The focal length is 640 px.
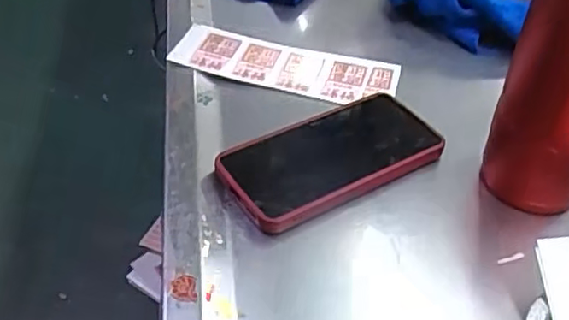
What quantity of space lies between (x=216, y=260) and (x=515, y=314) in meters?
0.194

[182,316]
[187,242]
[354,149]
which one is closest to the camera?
[182,316]

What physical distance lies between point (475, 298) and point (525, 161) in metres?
0.107

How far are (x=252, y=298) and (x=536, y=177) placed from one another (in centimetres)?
22.2

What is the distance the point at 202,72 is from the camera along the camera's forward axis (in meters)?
0.570

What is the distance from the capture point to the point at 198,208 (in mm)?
445

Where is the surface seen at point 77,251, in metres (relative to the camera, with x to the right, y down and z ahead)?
(-0.442, 0.194, 1.356)

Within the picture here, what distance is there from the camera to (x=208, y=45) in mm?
593

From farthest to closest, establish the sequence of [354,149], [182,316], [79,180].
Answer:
[79,180] > [354,149] > [182,316]

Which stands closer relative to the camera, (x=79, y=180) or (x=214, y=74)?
(x=214, y=74)

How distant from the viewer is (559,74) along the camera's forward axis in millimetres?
402

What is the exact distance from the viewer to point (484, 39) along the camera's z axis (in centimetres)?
65.1

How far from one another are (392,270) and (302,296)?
6.1 centimetres

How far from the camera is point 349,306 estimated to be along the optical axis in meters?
0.392

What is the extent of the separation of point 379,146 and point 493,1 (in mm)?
253

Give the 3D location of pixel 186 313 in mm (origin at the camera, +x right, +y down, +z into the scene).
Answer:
(-59, 92, 381)

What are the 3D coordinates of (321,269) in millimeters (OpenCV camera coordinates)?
(24, 71, 412)

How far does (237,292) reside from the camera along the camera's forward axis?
398mm

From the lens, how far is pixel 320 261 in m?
0.415

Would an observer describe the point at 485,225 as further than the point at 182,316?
Yes

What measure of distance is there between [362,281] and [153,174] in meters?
1.011

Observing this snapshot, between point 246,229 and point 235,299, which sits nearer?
point 235,299

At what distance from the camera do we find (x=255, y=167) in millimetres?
467
